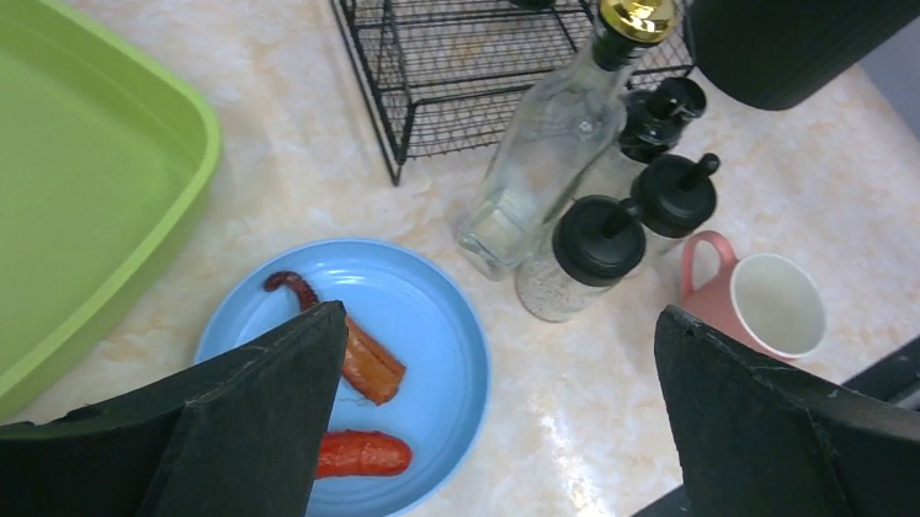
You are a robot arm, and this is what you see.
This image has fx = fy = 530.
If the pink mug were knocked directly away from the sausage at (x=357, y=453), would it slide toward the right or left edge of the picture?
right
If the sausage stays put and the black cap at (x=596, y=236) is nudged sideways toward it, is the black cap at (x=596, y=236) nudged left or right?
left
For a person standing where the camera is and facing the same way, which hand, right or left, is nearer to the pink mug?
right
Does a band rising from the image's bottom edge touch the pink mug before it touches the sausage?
no
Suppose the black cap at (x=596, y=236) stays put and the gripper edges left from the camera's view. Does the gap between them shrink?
no
